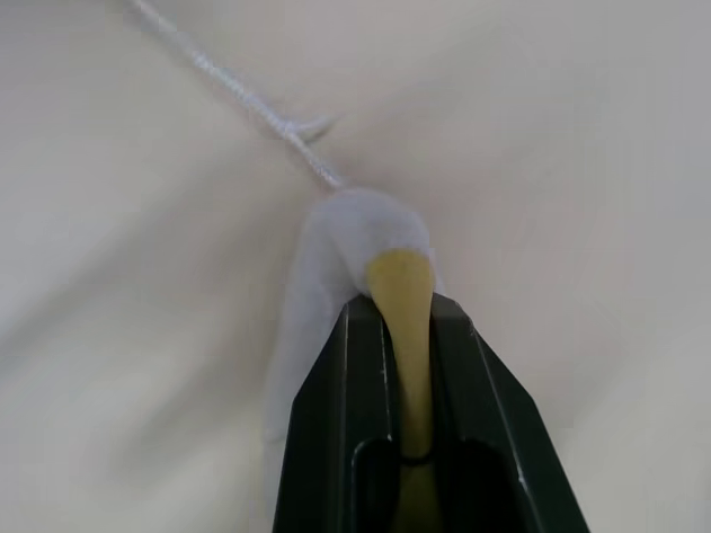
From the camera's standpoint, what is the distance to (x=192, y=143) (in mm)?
94

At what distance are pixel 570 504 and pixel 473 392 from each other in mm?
17

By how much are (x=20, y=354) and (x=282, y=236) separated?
2.22 inches

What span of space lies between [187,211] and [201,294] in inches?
0.71

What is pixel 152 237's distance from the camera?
0.092 meters

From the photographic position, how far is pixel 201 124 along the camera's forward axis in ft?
0.308

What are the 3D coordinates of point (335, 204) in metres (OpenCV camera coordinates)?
(-0.005, -0.014, 0.099)

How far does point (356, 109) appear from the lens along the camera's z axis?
4.13 inches

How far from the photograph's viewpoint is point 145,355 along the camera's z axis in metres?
0.093

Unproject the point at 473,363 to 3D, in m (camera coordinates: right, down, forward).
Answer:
(0.018, 0.015, 0.066)

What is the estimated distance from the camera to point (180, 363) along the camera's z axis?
0.309 feet

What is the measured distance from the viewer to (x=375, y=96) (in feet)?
0.350

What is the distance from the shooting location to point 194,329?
95 mm

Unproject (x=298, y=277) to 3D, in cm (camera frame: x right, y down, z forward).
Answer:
(-1.3, 0.2, 9.8)

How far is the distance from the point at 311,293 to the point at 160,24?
6.5 centimetres

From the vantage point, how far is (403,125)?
4.25 inches

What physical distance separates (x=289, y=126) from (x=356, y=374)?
0.062 m

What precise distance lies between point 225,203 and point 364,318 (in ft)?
0.139
